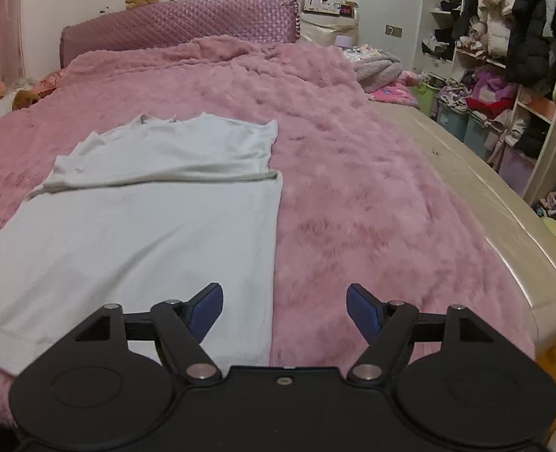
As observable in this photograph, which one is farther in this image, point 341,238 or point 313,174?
point 313,174

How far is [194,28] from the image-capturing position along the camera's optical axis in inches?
62.85

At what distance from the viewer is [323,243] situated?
283 mm

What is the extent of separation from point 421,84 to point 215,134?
7.392 ft

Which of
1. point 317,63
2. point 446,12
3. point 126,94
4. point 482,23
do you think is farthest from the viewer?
point 446,12

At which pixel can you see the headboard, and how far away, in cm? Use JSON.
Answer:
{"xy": [178, 26], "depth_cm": 157.0}

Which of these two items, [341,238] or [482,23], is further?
[482,23]

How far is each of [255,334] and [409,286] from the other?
0.463ft

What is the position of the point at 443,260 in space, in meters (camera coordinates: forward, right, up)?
(0.261, 0.176, -0.037)

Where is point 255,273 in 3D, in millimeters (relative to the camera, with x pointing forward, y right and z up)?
(260, -21, -44)

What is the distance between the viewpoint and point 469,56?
1.48 metres

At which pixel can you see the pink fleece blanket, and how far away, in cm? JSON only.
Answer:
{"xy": [358, 192], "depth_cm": 35.1}

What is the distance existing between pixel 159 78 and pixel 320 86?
73.3cm

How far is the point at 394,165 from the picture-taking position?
44.2 cm

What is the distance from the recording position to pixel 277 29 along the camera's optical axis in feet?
5.50

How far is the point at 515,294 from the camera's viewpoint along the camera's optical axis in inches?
9.61

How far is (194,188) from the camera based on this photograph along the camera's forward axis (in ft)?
1.26

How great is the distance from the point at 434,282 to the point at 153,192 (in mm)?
377

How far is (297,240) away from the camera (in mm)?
291
